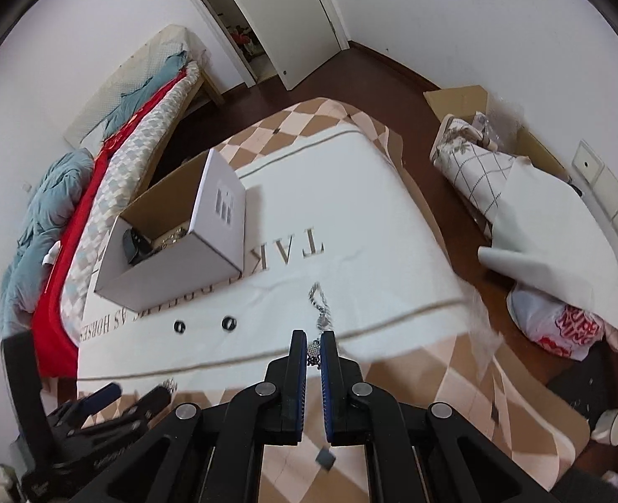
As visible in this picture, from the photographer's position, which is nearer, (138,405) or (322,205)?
(138,405)

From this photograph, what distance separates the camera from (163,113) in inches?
37.52

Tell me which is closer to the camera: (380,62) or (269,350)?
(269,350)

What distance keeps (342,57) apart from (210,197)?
82.51 inches

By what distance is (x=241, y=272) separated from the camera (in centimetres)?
23.5

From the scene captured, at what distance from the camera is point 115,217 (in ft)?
1.847

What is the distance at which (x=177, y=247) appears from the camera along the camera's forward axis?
18.7 centimetres

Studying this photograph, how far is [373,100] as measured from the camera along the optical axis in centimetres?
112.0

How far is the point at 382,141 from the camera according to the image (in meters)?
0.381

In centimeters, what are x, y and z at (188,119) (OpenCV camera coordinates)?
(-115.4, -128.5, 205.2)

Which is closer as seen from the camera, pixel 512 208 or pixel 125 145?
pixel 512 208

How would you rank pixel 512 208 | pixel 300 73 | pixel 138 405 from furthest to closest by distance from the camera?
pixel 300 73 → pixel 512 208 → pixel 138 405

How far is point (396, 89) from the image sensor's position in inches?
43.86

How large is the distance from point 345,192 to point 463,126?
0.520 m

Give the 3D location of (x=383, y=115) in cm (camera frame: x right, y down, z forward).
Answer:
(33.4, -62.3, 102.2)

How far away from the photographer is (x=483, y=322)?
153mm

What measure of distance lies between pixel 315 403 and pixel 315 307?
0.234ft

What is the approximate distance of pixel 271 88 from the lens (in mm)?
1678

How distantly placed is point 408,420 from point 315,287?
0.480 ft

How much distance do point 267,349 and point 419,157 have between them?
2.890 feet

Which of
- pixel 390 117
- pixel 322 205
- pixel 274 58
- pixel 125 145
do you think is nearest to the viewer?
pixel 322 205

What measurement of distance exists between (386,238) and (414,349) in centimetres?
9.0

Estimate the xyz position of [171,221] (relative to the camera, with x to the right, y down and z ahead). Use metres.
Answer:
(-0.188, -0.044, 0.317)
